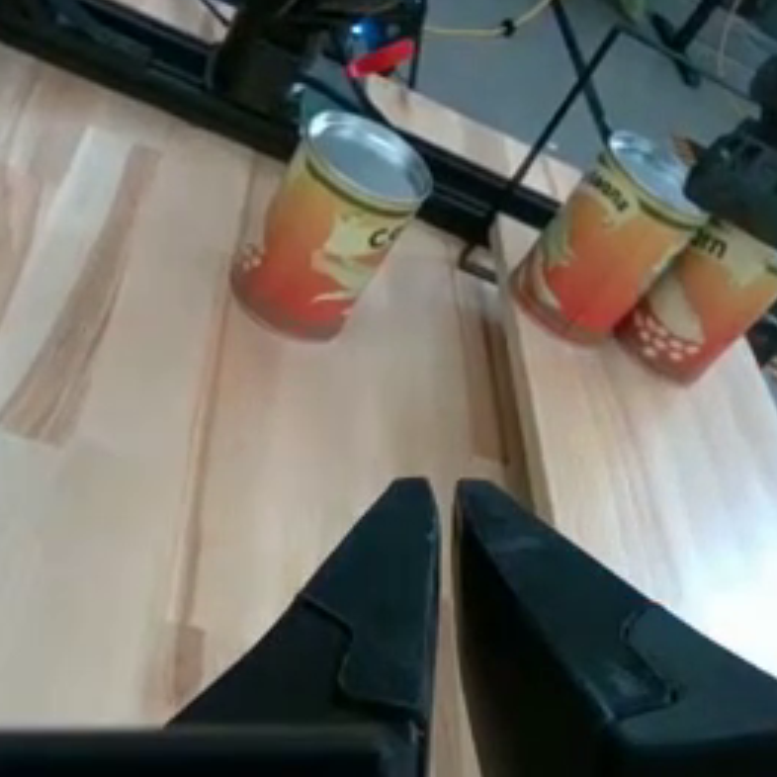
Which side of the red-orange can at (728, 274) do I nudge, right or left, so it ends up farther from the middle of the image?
Left.
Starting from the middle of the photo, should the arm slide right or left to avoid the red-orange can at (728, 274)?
Left.
